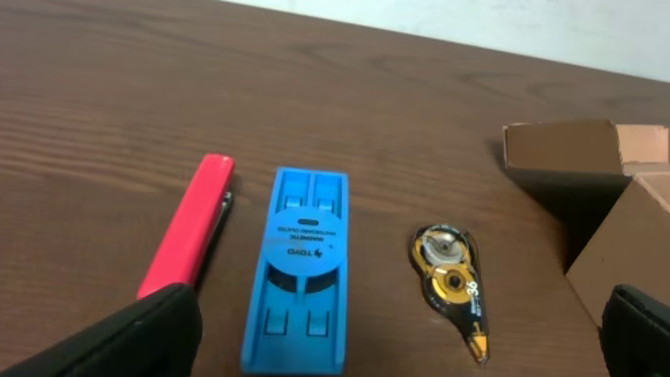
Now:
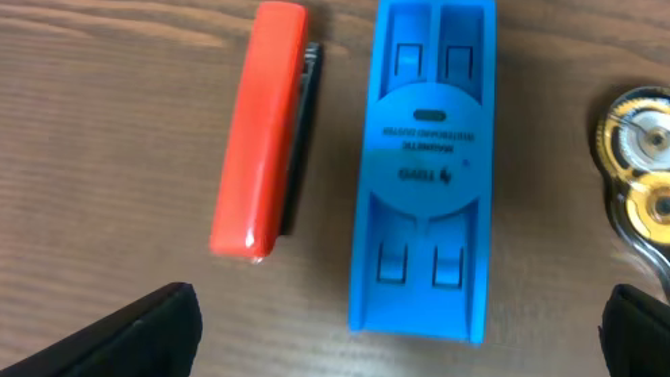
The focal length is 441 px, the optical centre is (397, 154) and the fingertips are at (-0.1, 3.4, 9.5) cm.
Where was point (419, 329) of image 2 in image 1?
[294, 367]
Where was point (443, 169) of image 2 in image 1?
[317, 249]
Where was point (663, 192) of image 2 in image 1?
[452, 273]
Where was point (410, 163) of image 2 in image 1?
[295, 246]
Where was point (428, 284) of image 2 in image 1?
[303, 334]
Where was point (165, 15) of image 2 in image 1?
[113, 172]
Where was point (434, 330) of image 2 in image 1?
[306, 368]
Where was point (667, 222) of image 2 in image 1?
[457, 290]
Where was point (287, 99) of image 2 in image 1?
[214, 207]
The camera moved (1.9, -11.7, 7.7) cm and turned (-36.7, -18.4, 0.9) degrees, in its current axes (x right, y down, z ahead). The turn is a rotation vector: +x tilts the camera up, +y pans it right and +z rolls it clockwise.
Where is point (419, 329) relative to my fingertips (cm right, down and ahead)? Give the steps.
In image 1: (294, 367)
Lens distortion: small
Without the rotation = (294, 367) rotated by (36.7, 18.4, -0.9) degrees = (446, 66)
Shift in y = 66 − 329 = -263 px
Pixels from centre = 66 − 154 = -88 px
Depth = (focal length × move down − pixels from centre × move ahead) / shift = (441 × (-11.7) − (-88) × 7.7) / (-263) = (-5159.7 − (-677.6)) / (-263) = -4482.1 / (-263) = 17.0 cm
Right of the camera = (x − centre x) × depth / focal length = (419 − 397) × 17.0 / 441 = 0.8 cm
Down from the camera = (y − centre y) × depth / focal length = (329 − 154) × 17.0 / 441 = 6.7 cm
Offset = (right, down, depth) − fingertips = (0.8, 6.7, 17.0) − (-0.1, 3.4, 9.5) = (0.9, 3.3, 7.5) cm
Between the fingers? no
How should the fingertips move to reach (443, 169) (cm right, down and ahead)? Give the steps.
In image 1: (317, 249)
Lens distortion: small
Without the rotation = (317, 249) rotated by (36.7, 18.4, -0.9) degrees = (464, -50)
Shift in y = -50 − 169 = -219 px
Pixels from centre = -50 − 154 = -204 px
Depth = (focal length × move down − pixels from centre × move ahead) / shift = (441 × (-11.7) − (-204) × 7.7) / (-219) = (-5159.7 − (-1570.8)) / (-219) = -3588.9 / (-219) = 16.4 cm
Right of the camera = (x − centre x) × depth / focal length = (443 − 397) × 16.4 / 441 = 1.7 cm
Down from the camera = (y − centre y) × depth / focal length = (169 − 154) × 16.4 / 441 = 0.6 cm
Offset = (right, down, depth) − fingertips = (1.7, 0.6, 16.4) − (-0.1, 3.4, 9.5) = (1.8, -2.8, 6.9) cm
Between the fingers? no
